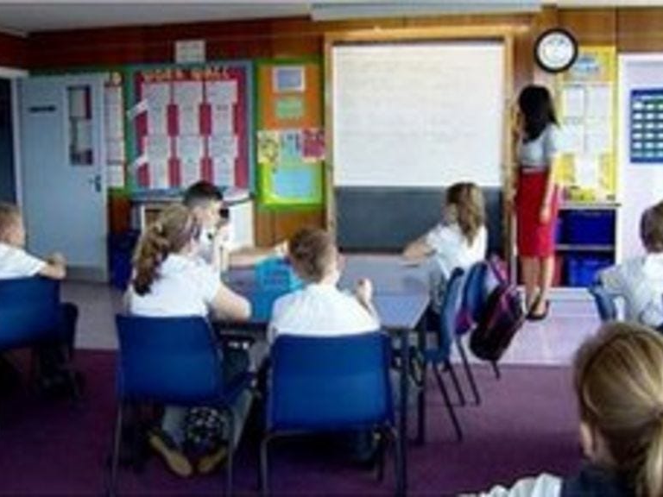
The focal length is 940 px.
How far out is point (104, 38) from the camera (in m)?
8.66

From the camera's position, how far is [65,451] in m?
4.03

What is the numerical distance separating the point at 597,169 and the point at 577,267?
2.72 feet

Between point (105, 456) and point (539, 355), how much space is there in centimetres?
279

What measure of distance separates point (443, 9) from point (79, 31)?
355 cm

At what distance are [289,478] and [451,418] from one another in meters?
0.90

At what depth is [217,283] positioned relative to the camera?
3.47 meters

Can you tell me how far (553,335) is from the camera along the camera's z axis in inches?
246

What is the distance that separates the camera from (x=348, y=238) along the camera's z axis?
8.05 meters

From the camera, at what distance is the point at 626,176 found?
303 inches

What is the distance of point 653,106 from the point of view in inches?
298

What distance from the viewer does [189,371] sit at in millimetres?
3272

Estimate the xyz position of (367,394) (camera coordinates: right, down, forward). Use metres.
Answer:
(0.12, 0.48, 3.09)

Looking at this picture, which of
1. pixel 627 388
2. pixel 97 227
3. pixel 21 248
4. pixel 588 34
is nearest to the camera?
pixel 627 388

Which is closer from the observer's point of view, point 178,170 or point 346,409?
point 346,409

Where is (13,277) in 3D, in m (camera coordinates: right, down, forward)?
(-1.43, 0.13, 4.28)

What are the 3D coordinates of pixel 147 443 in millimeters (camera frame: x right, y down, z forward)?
(-753, 796, 3875)

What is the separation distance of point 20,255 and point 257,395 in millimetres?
1450

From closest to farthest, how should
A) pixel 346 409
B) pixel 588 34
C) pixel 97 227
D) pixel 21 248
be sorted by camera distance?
pixel 346 409
pixel 21 248
pixel 588 34
pixel 97 227

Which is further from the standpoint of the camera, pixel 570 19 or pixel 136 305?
pixel 570 19

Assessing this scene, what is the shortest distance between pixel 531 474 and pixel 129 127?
600 cm

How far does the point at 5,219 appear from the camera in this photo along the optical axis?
446 centimetres

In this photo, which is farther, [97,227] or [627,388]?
[97,227]
